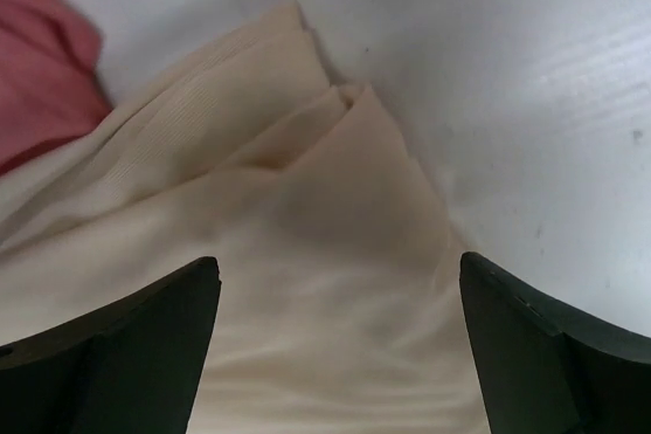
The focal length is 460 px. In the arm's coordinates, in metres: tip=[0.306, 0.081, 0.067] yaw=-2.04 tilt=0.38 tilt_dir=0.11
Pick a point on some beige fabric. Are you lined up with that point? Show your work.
Beige fabric: pixel (265, 169)
Spot straight below the gripper: (354, 222)
Gap right in the picture ≈ -0.032 m
Gap up in the picture ≈ 0.019 m
Picture right, in the arm's axes = (cos(yaw), sin(yaw)) = (cos(-2.04), sin(-2.04)) = (-0.452, -0.892)
Picture up, in the arm's axes = (-sin(yaw), cos(yaw)) = (0.892, -0.452)
Move = gap right × picture right + gap up × picture up = -0.032 × (-0.452, -0.892) + 0.019 × (0.892, -0.452) = (0.031, 0.020) m
Goal = tip + move = (0.306, 0.081) + (0.031, 0.020) = (0.337, 0.101) m
Length of the move = √(0.031² + 0.020²) = 0.037 m
Lined up (within 0.02 m)? 0.037 ≥ 0.02, so no
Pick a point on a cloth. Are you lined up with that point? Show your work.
Cloth: pixel (42, 101)
Spot straight below the gripper: (354, 222)
Gap right in the picture ≈ -0.108 m
Gap up in the picture ≈ 0.044 m
Picture right, in the arm's axes = (cos(yaw), sin(yaw)) = (cos(-2.04), sin(-2.04)) = (-0.452, -0.892)
Picture up, in the arm's axes = (-sin(yaw), cos(yaw)) = (0.892, -0.452)
Move = gap right × picture right + gap up × picture up = -0.108 × (-0.452, -0.892) + 0.044 × (0.892, -0.452) = (0.088, 0.076) m
Goal = tip + move = (0.306, 0.081) + (0.088, 0.076) = (0.394, 0.157) m
Length of the move = √(0.088² + 0.076²) = 0.116 m
Lined up (within 0.02 m)? 0.116 ≥ 0.02, so no
